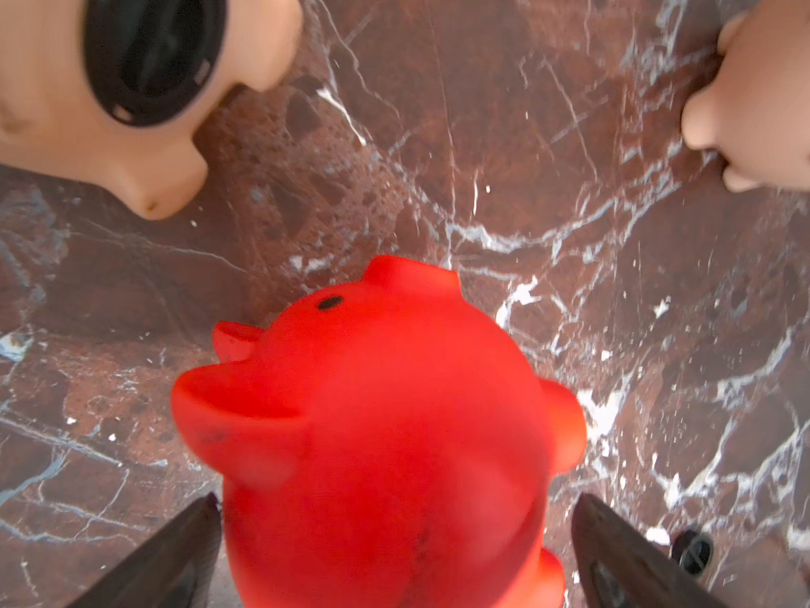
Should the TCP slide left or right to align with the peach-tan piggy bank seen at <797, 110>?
right
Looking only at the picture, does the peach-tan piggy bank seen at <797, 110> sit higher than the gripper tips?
yes
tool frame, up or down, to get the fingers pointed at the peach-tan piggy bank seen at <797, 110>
up
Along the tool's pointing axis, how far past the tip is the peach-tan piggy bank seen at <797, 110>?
about 12.3 cm
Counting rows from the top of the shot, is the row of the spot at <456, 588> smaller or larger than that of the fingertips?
larger
